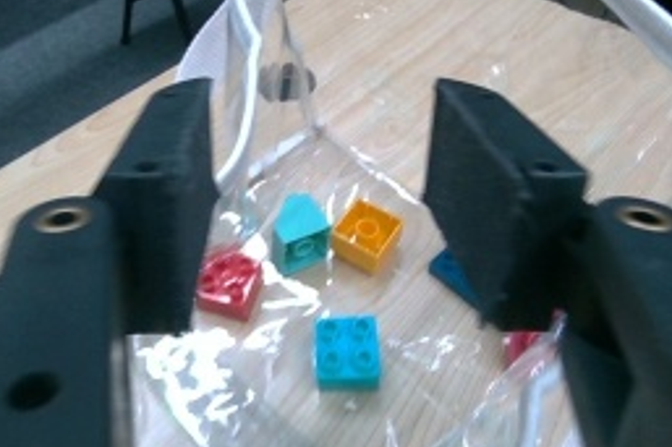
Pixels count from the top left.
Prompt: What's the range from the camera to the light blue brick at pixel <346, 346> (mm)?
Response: Approximately 282mm.

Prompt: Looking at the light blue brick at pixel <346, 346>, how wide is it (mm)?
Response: 32mm or so.

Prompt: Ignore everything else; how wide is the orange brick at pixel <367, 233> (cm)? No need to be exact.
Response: That'd be about 3cm.

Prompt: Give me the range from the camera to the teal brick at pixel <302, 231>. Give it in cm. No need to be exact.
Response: I'd estimate 32cm.

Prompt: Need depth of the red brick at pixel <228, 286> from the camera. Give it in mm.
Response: The depth is 310mm.

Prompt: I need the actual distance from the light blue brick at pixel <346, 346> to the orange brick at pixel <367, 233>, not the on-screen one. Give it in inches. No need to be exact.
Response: About 3in, straight-line.

